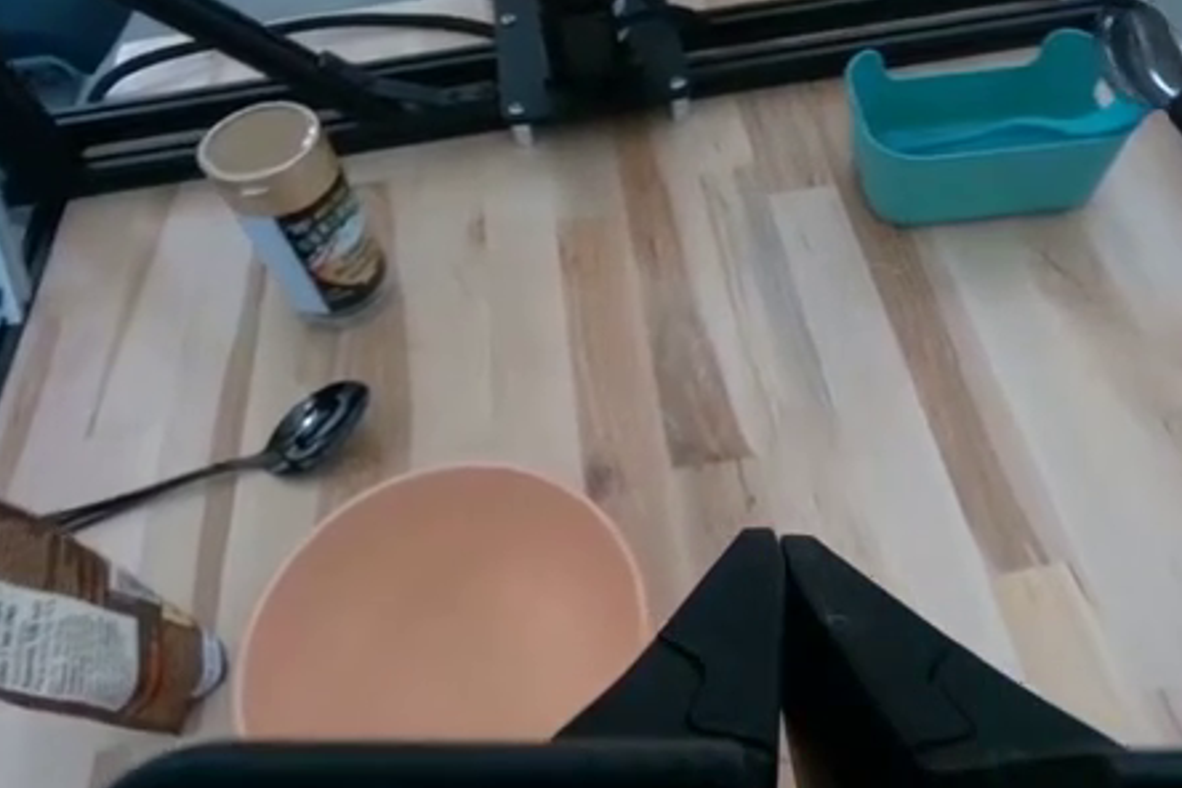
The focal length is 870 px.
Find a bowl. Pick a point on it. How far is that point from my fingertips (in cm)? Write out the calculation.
Where the fingertips would meet: at (783, 568), depth ≈ 10.9 cm
Bowl: at (448, 621), depth ≈ 37.4 cm
Forward = object depth - fingertip depth = 37.4 - 10.9 = 26.5 cm
Right of the fingertips ≈ -11.9 cm
Down from the fingertips ≈ 6.8 cm
Distance = √(forward² + right² + down²) = √(26.5² + (-11.9)² + 6.8²) = 29.8 cm
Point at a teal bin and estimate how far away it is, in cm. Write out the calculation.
Position in the image: (986, 142)
Edges: (855, 143), (1146, 111)
Size in the image = √((1146 - 855)² + (143 - 111)²) = 293 px
Real size ≈ 15.7 cm
Depth = focal length · real size / size in the image = 870 · 15.7 / 293 = 46.6 cm
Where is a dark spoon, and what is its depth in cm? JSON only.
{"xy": [307, 440], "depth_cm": 43.2}
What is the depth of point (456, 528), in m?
0.36
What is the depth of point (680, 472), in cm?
43.1
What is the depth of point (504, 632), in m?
0.37
